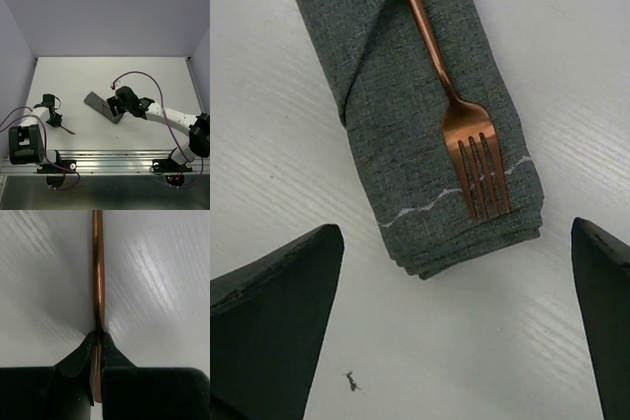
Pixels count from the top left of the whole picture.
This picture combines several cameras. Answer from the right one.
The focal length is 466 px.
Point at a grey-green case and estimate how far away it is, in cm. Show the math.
Position in the image: (375, 41)
Opposite edges: (329, 87), (483, 29)
Size in the image = √((483 − 329)² + (87 − 29)²) = 165 px
Physical size ≈ 8.4 cm
Distance from the camera = focal length × physical size / size in the image = 466 × 8.4 / 165 = 23.7 cm
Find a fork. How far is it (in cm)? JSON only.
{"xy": [472, 141], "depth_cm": 24.0}
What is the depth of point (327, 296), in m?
0.14
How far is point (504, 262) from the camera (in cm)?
26.4
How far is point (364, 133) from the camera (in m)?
0.23
